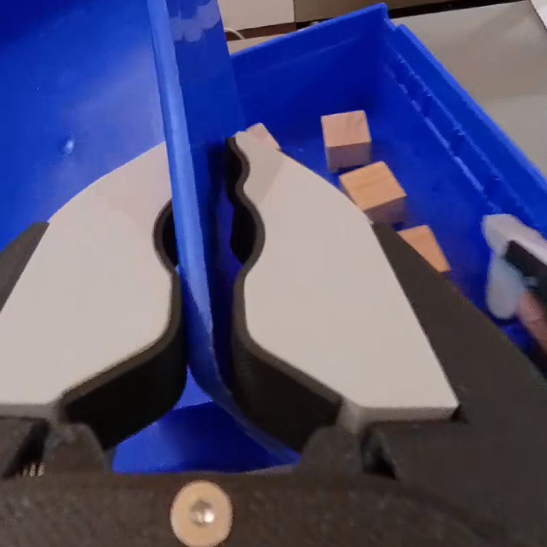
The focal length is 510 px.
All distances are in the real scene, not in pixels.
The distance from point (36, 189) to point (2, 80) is 8.8 cm.
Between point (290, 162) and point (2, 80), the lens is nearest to point (290, 162).
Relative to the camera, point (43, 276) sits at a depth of 8.0 cm.
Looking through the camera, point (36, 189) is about 23.5 cm away.
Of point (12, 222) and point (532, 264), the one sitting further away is point (532, 264).
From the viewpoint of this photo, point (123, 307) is 7.7 cm away.
